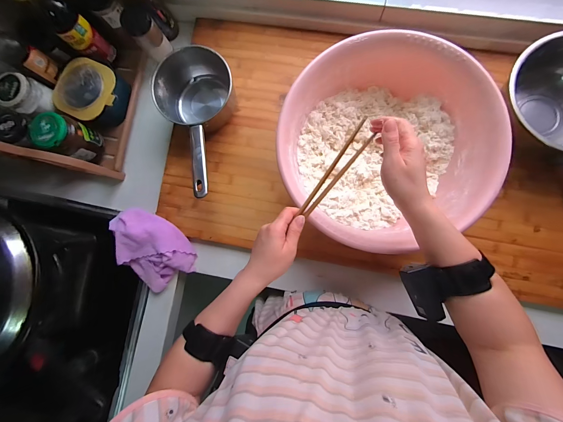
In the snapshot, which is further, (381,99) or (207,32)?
(207,32)

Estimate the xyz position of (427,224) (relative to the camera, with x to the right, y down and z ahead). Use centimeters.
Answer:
(18.0, 1.7, 32.7)

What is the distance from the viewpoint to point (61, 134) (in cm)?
47.6

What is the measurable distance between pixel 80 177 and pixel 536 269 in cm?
95.8

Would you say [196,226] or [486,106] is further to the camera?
[196,226]

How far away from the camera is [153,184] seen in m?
0.616

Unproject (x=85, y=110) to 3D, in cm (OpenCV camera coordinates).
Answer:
(-38.7, -19.7, 52.3)

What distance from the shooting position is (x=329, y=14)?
55.0 centimetres

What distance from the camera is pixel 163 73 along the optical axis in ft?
1.636

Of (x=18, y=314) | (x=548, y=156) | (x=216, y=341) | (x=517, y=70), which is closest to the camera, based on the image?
(x=216, y=341)

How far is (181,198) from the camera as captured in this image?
55.1cm

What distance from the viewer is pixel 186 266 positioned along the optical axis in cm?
53.6

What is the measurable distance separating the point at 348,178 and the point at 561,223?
440mm

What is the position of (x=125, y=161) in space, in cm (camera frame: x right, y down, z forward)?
(-33.2, -10.6, 56.6)

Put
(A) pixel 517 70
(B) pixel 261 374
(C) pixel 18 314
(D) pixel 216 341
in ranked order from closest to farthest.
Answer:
1. (B) pixel 261 374
2. (D) pixel 216 341
3. (C) pixel 18 314
4. (A) pixel 517 70

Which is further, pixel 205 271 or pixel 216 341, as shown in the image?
pixel 205 271

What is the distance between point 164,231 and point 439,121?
55.8cm

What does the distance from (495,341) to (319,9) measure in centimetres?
63.8

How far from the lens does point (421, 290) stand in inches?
12.96

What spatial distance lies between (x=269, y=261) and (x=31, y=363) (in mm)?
358

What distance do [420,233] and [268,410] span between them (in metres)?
0.261

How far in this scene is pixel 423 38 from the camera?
0.418 m

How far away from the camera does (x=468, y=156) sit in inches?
18.40
